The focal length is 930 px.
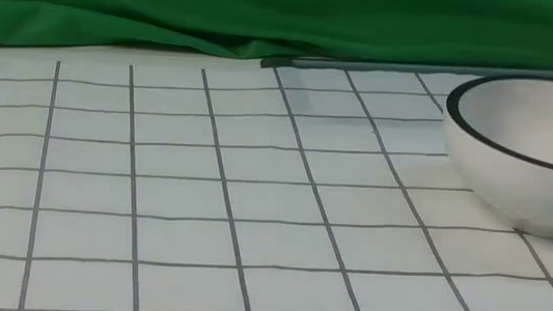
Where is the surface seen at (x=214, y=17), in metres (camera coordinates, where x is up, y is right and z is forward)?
(0.094, -0.043, 0.647)

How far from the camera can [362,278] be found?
42.5 centimetres

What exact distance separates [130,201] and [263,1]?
0.235m

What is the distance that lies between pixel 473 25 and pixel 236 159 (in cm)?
23.7

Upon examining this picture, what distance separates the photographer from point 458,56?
0.668m

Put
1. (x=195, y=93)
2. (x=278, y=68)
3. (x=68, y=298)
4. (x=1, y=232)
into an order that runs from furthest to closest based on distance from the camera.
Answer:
1. (x=278, y=68)
2. (x=195, y=93)
3. (x=1, y=232)
4. (x=68, y=298)

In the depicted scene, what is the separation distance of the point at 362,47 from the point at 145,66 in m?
0.151

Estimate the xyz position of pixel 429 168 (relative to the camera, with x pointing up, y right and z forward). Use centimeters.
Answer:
(-0.8, 8.3, 53.0)

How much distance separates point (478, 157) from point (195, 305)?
0.154 m

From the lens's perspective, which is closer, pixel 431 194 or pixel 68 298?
pixel 68 298

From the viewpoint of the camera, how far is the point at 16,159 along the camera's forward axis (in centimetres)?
48.2

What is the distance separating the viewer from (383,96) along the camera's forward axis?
61.1 cm

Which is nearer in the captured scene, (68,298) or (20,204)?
(68,298)

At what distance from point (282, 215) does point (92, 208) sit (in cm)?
9.4

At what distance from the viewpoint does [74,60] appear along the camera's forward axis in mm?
611

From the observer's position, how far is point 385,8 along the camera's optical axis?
2.162 feet

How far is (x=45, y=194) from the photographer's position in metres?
0.454

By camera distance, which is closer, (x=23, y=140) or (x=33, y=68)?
(x=23, y=140)

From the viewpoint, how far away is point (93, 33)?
2.077ft

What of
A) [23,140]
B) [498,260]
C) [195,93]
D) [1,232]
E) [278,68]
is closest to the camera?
[1,232]

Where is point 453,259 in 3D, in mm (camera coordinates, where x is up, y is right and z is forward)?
(-49, 82, 450)

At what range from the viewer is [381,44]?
66.2 centimetres

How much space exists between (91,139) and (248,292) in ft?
0.518
